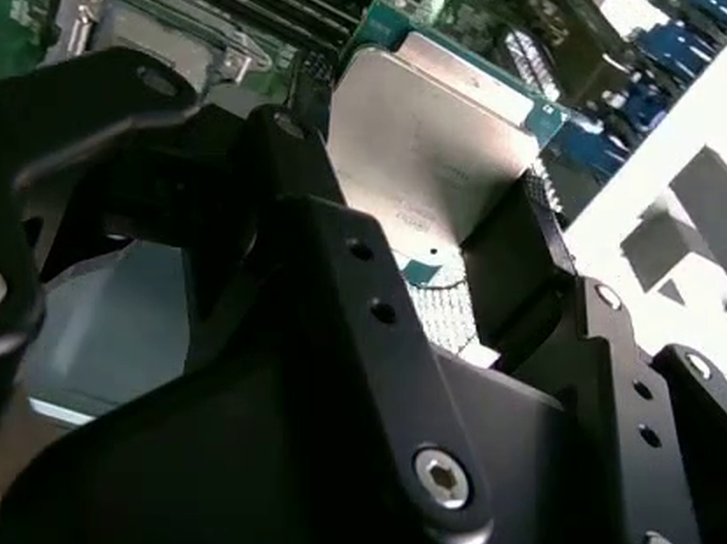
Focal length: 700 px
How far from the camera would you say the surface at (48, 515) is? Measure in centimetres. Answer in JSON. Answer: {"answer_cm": 6}
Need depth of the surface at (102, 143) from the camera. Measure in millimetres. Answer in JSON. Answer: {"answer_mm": 91}
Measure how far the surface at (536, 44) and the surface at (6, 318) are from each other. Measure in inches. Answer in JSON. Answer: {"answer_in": 11}
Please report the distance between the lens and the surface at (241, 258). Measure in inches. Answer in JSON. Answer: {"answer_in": 4}
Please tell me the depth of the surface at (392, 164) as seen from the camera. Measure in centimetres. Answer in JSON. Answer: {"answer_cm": 15}
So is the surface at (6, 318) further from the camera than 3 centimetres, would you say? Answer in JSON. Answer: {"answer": true}
